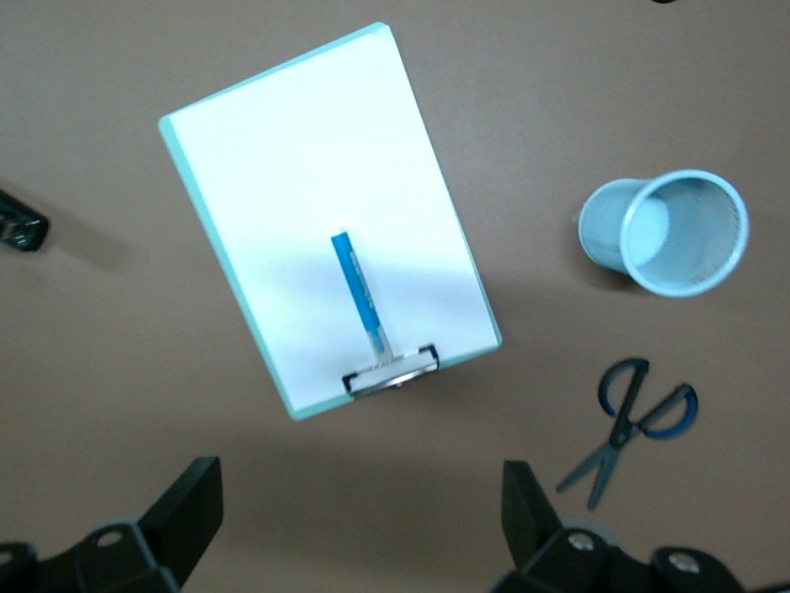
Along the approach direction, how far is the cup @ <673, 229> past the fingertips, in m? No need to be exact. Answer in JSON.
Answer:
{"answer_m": 0.26}
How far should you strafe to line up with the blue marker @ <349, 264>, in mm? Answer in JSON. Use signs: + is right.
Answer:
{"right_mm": -30}
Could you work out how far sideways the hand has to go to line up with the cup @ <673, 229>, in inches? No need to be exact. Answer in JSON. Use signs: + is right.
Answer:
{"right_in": 10}
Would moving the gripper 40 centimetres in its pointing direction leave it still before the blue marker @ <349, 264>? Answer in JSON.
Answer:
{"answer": false}
